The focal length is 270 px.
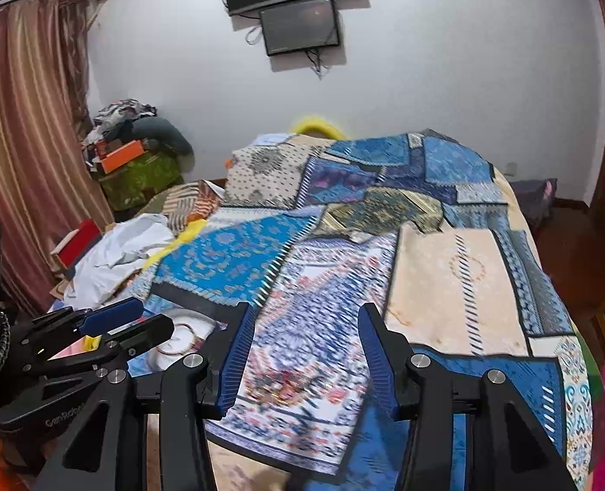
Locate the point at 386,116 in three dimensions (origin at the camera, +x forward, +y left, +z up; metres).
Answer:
(1.305, -0.468, 0.717)

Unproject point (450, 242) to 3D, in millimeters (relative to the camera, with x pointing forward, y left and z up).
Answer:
(353, -220, 4)

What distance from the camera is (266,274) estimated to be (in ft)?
1.233

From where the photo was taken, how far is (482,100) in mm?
1067

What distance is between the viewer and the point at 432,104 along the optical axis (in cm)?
118.5

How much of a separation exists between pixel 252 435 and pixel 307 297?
0.180 m

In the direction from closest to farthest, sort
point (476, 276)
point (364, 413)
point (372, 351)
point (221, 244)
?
point (372, 351) → point (364, 413) → point (476, 276) → point (221, 244)

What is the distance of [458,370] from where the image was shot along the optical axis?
0.621ft

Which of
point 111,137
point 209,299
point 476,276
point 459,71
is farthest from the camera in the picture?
point 111,137

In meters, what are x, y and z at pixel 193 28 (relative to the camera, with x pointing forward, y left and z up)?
(1.119, 0.674, 1.334)

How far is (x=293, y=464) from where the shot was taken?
0.134m

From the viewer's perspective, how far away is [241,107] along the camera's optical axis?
1439mm

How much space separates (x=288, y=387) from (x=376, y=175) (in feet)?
2.020

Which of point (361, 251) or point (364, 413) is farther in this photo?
point (361, 251)

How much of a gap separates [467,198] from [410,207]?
0.176 m

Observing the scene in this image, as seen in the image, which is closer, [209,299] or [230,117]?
[209,299]

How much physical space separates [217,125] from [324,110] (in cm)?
69.9

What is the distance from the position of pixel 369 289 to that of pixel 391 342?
0.662ft

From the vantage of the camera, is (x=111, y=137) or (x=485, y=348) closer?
(x=485, y=348)

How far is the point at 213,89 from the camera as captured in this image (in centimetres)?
138.3

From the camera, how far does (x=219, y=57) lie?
1.241 meters

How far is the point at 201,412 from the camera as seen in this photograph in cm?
6.1

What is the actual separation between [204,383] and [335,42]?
145.0cm
